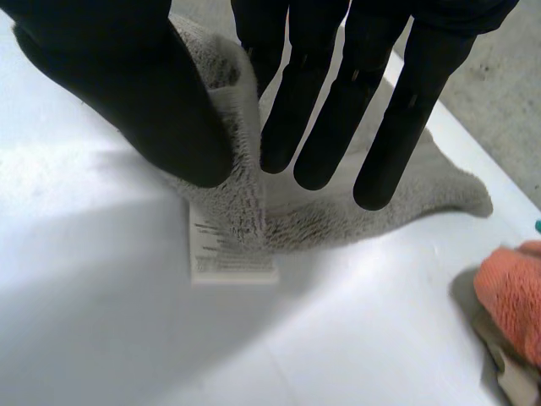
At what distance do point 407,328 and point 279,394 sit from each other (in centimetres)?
9.6

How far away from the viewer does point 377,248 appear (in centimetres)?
21.7

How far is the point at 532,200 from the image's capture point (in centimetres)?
49.2

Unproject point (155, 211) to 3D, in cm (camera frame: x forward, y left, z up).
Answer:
(14.4, 4.9, -0.5)

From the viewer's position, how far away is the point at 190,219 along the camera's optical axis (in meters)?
0.149

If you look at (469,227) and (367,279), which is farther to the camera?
(469,227)

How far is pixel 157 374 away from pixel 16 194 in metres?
0.082

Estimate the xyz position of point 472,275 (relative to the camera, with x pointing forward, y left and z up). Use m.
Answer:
(0.261, -0.162, -0.059)

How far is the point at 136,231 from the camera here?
135 millimetres

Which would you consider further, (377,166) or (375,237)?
(375,237)

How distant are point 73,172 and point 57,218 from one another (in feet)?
0.072

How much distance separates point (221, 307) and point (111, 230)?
0.054 meters

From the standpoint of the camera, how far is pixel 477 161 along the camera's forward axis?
1.549 ft

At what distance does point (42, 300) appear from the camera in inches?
4.20

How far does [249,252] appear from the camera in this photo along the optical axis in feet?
0.522

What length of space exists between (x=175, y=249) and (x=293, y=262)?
0.062 meters

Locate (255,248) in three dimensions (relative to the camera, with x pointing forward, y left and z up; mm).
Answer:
(162, 6, -23)

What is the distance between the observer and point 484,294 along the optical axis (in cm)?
20.0

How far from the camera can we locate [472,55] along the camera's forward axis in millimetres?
521

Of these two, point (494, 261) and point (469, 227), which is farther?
point (469, 227)

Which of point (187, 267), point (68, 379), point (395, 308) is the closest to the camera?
point (68, 379)

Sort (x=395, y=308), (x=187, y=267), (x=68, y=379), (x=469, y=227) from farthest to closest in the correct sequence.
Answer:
(x=469, y=227) → (x=395, y=308) → (x=187, y=267) → (x=68, y=379)
